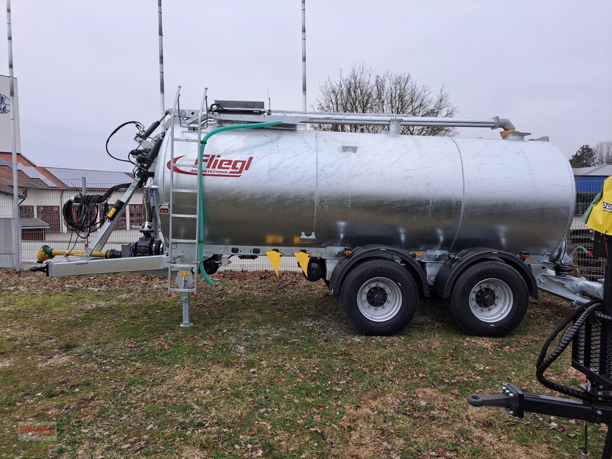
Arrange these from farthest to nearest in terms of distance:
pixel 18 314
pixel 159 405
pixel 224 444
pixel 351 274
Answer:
1. pixel 18 314
2. pixel 351 274
3. pixel 159 405
4. pixel 224 444

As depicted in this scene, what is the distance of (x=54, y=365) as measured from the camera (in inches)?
183

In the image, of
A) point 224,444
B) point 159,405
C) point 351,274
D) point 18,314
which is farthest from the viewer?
point 18,314

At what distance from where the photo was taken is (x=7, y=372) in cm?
443

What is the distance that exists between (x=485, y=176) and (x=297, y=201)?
2.81 m

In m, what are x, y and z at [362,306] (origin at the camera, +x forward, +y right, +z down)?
(5.49, 0.82, 1.11)

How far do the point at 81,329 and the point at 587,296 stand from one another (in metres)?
7.93

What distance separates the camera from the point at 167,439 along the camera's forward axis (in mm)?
3152

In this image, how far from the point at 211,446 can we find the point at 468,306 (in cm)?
394

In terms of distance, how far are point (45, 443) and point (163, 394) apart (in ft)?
3.39

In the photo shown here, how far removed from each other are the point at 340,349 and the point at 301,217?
191 centimetres

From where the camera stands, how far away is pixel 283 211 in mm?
5441

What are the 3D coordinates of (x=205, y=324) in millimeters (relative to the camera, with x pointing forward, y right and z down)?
(6164, -1632, 1551)

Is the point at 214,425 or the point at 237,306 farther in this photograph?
the point at 237,306

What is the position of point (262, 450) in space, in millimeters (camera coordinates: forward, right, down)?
(3027, -351, 1767)

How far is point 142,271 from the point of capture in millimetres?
5641

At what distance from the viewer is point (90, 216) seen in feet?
21.1

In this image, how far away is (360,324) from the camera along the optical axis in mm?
5434

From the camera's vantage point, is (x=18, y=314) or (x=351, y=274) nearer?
(x=351, y=274)

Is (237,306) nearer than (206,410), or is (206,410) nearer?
(206,410)

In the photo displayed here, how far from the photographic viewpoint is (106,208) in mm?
6539

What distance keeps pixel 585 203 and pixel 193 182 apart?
24.8ft

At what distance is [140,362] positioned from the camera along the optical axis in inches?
185
